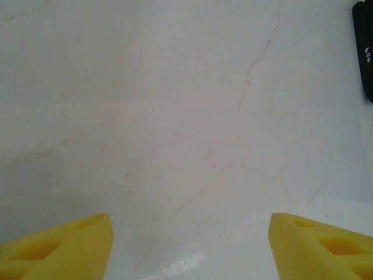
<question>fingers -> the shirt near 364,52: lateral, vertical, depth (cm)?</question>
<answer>right: 28.5, up: 3.9, forward: 32.7</answer>
